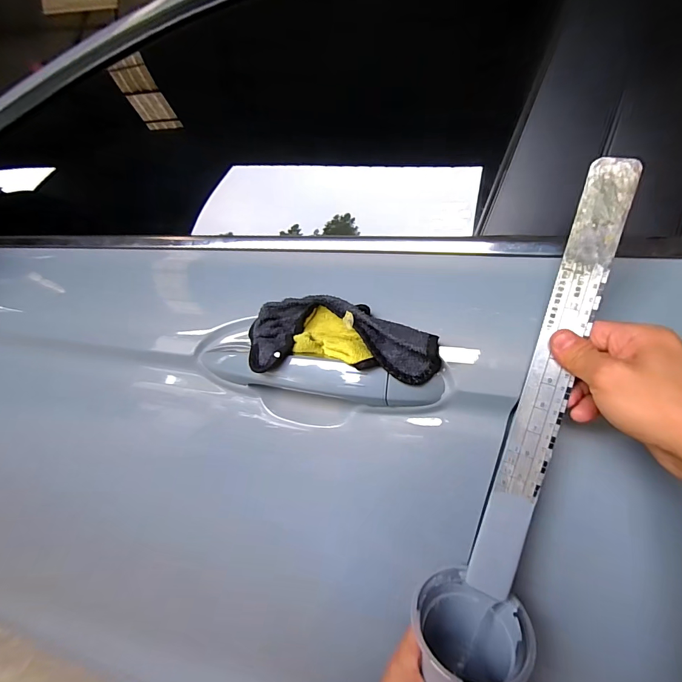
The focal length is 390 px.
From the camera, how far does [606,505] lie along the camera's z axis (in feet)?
1.07

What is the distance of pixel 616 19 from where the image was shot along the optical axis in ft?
1.24

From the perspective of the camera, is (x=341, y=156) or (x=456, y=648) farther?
(x=341, y=156)

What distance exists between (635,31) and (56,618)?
1491mm

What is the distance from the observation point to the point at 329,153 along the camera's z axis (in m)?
1.12

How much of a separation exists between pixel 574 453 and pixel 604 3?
1.440 ft

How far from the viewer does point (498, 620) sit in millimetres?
331

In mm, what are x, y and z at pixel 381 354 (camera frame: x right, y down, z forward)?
(35, 12, 338)

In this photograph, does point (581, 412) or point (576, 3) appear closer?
point (581, 412)

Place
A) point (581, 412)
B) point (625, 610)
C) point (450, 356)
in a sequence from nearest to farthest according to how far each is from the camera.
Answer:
point (581, 412)
point (625, 610)
point (450, 356)

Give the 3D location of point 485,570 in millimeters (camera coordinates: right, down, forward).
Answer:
(119, 190, 319)

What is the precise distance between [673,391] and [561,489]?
0.15m

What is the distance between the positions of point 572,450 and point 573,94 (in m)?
0.34

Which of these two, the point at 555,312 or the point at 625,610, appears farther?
the point at 625,610

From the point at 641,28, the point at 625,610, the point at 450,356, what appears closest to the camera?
the point at 625,610

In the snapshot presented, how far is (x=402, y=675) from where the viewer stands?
333mm

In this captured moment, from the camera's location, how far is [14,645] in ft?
3.06

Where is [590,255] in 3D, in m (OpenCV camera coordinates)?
(0.185, -0.063, 0.287)

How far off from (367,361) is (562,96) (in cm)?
32.3

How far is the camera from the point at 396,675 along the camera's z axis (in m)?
0.34

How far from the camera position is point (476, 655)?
1.135 feet

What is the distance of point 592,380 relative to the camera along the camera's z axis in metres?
0.25

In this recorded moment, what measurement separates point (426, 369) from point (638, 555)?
23.0 centimetres
